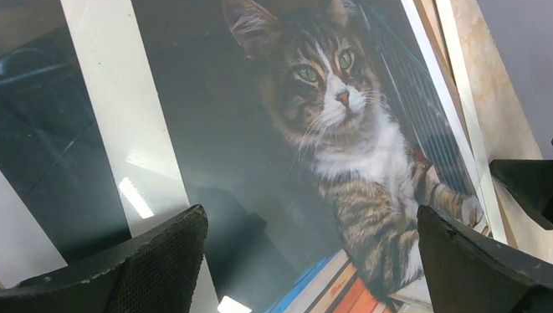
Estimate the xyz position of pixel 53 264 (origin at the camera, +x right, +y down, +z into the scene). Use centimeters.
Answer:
(-7.5, 3.6, 12.7)

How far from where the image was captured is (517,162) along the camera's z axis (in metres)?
0.315

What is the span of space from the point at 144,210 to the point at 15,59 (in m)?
0.066

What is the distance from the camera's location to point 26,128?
0.129 meters

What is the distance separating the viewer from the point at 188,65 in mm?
165

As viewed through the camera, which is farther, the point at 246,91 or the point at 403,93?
the point at 403,93

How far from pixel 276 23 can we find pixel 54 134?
0.389ft

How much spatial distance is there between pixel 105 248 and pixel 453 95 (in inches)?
11.00

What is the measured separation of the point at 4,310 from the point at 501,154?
0.386 metres

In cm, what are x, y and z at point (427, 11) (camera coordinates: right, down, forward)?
(12.6, -12.1, 29.2)

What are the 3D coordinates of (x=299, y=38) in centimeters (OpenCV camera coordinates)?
(1.3, -6.6, 20.5)

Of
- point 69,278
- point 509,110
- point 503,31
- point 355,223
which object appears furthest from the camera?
point 503,31

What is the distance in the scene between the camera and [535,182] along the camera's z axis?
31.1 cm

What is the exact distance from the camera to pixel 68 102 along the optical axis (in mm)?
137

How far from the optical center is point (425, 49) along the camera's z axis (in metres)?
0.281

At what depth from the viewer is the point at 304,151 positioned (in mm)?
196

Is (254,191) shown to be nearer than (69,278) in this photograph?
No

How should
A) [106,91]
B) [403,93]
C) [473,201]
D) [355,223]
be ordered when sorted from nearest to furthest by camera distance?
[106,91] → [355,223] → [403,93] → [473,201]

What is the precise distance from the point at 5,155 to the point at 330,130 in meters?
0.147

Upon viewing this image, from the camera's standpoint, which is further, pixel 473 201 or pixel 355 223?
pixel 473 201

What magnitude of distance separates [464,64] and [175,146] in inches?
11.08

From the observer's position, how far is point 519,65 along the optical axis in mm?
408

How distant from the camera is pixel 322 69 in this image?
0.212 meters
